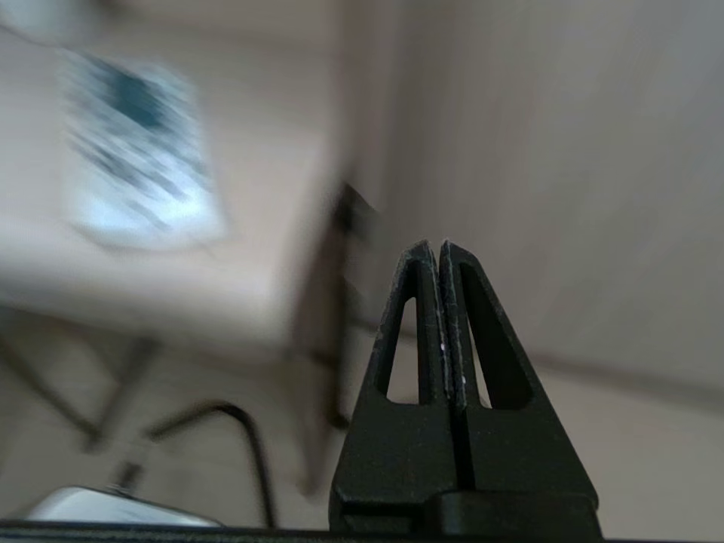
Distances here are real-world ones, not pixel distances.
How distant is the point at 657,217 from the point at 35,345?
1.276 m

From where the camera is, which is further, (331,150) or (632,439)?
(632,439)

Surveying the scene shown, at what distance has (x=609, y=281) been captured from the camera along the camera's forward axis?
85.9cm

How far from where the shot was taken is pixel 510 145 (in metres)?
0.700

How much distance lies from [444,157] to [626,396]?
70.9 centimetres

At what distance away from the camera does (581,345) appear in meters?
1.033

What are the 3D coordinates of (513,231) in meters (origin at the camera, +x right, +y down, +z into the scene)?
(0.266, -0.069, 0.832)

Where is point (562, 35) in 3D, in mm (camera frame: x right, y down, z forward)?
(239, -281, 558)

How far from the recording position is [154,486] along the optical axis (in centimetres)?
97.4

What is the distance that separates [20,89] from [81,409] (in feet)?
2.495

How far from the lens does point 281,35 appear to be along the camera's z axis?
0.542m

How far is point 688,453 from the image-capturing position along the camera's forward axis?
95.9 centimetres

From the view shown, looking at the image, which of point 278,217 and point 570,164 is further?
point 570,164

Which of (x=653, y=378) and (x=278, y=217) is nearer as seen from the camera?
(x=278, y=217)

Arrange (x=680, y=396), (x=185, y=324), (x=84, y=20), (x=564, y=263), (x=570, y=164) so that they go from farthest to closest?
1. (x=680, y=396)
2. (x=564, y=263)
3. (x=570, y=164)
4. (x=84, y=20)
5. (x=185, y=324)

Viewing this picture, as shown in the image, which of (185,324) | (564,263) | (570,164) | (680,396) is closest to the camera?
(185,324)

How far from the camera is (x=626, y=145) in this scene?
64.9 centimetres

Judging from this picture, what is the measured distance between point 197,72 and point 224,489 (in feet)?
2.587

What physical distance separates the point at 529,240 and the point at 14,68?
740 millimetres

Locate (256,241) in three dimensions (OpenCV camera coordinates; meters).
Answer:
(-0.075, -0.022, 0.356)

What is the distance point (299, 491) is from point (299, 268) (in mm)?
729

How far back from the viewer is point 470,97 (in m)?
0.655

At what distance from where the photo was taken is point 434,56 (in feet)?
2.036
